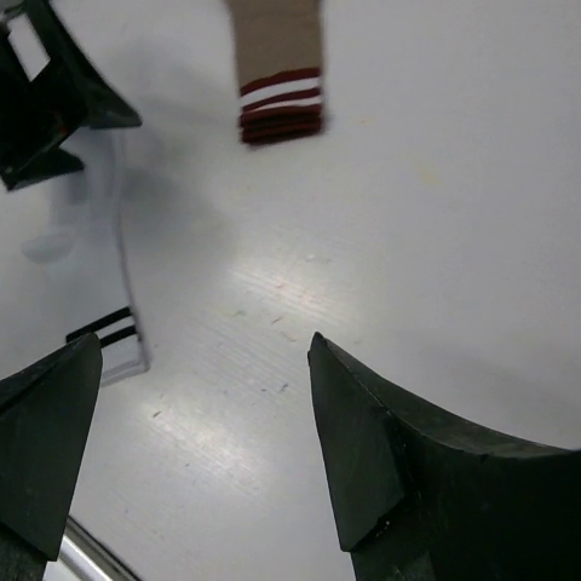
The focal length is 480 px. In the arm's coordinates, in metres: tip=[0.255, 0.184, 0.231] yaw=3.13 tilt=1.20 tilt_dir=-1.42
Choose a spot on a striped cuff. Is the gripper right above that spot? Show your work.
Striped cuff: pixel (281, 105)
Spot straight below the gripper: (330, 394)
Gap right in the picture ≈ -0.025 m
Gap up in the picture ≈ 0.239 m
Picture right, in the arm's axes = (cos(yaw), sin(yaw)) = (cos(3.13), sin(3.13)) = (-1.000, 0.012)
Picture up, in the arm's axes = (-sin(yaw), cos(yaw)) = (-0.012, -1.000)
Move = gap right × picture right + gap up × picture up = -0.025 × (-1.000, 0.012) + 0.239 × (-0.012, -1.000) = (0.022, -0.239) m
New position = tip + move = (0.255, 0.184) + (0.022, -0.239) = (0.277, -0.055) m
Length of the move = √(0.022² + (-0.239)²) = 0.240 m
Lined up (within 0.02 m)? 0.240 ≥ 0.02, so no
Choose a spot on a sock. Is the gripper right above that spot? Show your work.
Sock: pixel (276, 30)
Spot straight below the gripper: (330, 394)
Gap right in the picture ≈ -0.027 m
Gap up in the picture ≈ 0.324 m
Picture right, in the arm's axes = (cos(yaw), sin(yaw)) = (cos(3.13), sin(3.13)) = (-1.000, 0.012)
Picture up, in the arm's axes = (-sin(yaw), cos(yaw)) = (-0.012, -1.000)
Move = gap right × picture right + gap up × picture up = -0.027 × (-1.000, 0.012) + 0.324 × (-0.012, -1.000) = (0.023, -0.324) m
New position = tip + move = (0.255, 0.184) + (0.023, -0.324) = (0.278, -0.140) m
Length of the move = √(0.023² + (-0.324)²) = 0.325 m
Lined up (within 0.02 m)? 0.325 ≥ 0.02, so no
